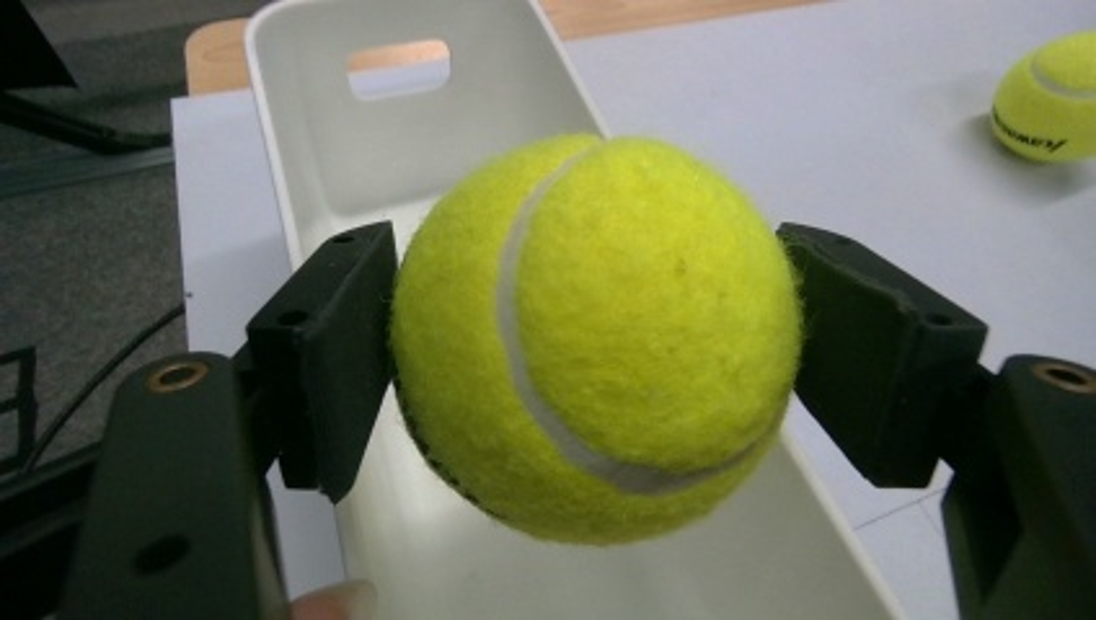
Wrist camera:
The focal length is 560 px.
Query: Hey, how wide's the held ball (cm)?
Result: 5.3
Query: Find the real distance, not the image one, between the held ball near (595, 339) and the bin near (427, 117). I need it in cm.
Result: 20.8
Query: Could you check which is nearer to the camera, the held ball or the bin?
Result: held ball
